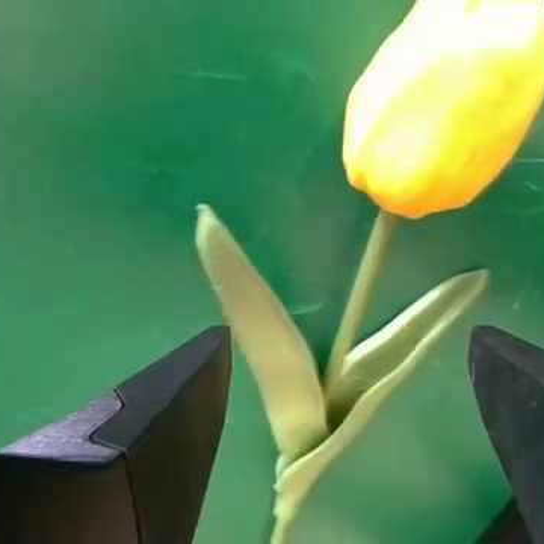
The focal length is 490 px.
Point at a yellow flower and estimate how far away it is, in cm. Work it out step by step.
Location: (448, 92)
Opposite edges: (380, 49), (520, 142)
Apparent size = √((520 − 380)² + (142 − 49)²) = 168 px
Real size ≈ 3.3 cm
Distance from the camera = focal length × real size / apparent size = 490 × 3.3 / 168 = 9.6 cm
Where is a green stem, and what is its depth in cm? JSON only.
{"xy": [381, 233], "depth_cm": 13.4}
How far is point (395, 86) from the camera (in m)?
0.093
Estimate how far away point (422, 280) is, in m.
0.143
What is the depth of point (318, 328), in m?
0.148
